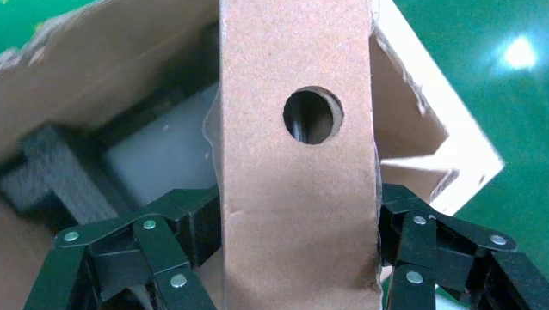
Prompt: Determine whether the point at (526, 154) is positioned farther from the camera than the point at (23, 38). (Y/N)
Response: Y

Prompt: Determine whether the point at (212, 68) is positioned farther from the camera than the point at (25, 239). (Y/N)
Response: Y

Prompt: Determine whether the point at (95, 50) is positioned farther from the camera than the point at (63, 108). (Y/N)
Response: N

